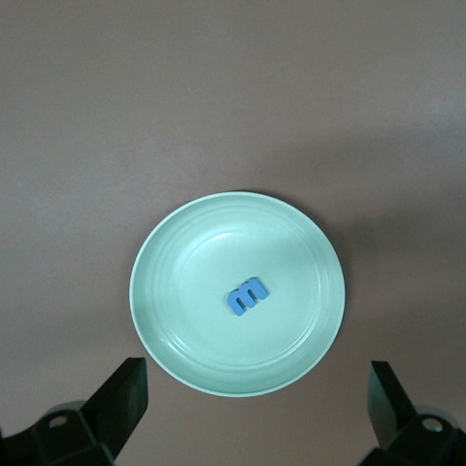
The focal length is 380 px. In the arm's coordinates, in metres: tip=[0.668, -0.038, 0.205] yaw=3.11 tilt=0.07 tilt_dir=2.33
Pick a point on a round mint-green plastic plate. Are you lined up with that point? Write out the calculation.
Round mint-green plastic plate: pixel (224, 240)
Spot straight below the gripper: (261, 272)
Gap right in the image ≈ -0.034 m
Gap up in the image ≈ 0.033 m
Image right, in the arm's axes = (cos(yaw), sin(yaw)) = (cos(3.11), sin(3.11)) = (-1.000, 0.032)
Image up, in the arm's axes = (-sin(yaw), cos(yaw)) = (-0.032, -1.000)
Move = gap right × image right + gap up × image up = -0.034 × (-1.000, 0.032) + 0.033 × (-0.032, -1.000) = (0.033, -0.034) m
Target = tip + move = (0.668, -0.038) + (0.033, -0.034) = (0.701, -0.072) m
Length of the move = √(0.033² + (-0.034)²) = 0.047 m
Lined up (within 0.02 m)? 0.047 ≥ 0.02, so no
